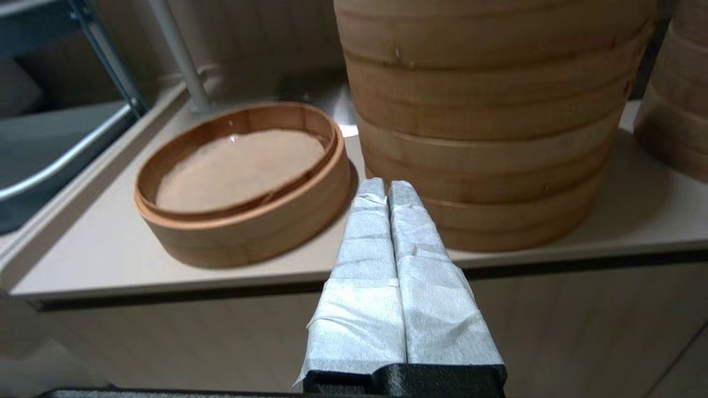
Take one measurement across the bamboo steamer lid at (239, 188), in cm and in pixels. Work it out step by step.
Real size ~ 23.3 cm
Edge pixels: (148, 225), (344, 147)
Size in the image = sqrt((344 - 148)**2 + (225 - 147)**2) = 211 px
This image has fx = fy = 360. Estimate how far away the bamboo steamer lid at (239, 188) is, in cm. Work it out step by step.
Distance = focal length * real size / size in the image = 360 * 23.3 / 211 = 39.8 cm
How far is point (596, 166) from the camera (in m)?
0.321
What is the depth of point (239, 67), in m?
0.921
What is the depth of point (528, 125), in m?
0.274
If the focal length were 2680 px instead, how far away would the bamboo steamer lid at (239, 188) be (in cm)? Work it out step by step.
Distance = focal length * real size / size in the image = 2680 * 23.3 / 211 = 295.9 cm
